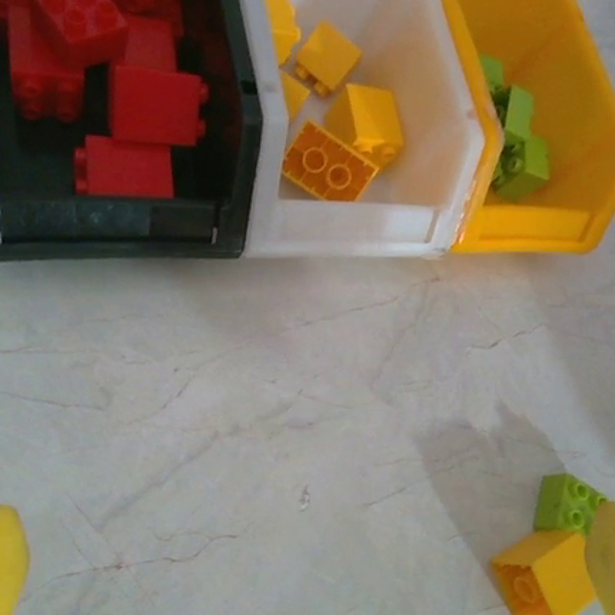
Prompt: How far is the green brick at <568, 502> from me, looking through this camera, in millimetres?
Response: 308 millimeters

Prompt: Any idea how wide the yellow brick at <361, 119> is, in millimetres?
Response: 49 millimeters

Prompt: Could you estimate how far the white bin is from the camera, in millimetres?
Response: 298 millimeters

